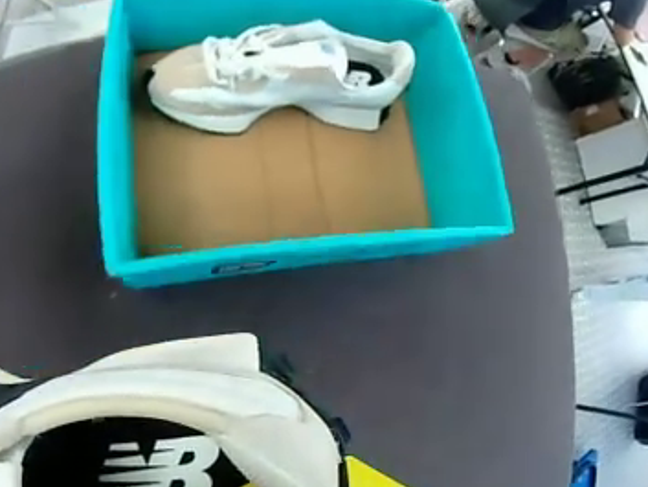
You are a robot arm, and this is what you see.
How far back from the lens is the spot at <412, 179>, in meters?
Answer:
approximately 0.495 m
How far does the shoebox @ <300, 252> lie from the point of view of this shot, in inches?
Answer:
approximately 11.8 in
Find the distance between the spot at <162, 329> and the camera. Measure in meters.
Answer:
approximately 0.368 m
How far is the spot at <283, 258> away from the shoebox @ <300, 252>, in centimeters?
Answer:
approximately 3.1 cm
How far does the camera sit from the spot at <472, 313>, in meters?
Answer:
approximately 0.503 m
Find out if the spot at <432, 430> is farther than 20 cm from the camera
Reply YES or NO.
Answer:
YES
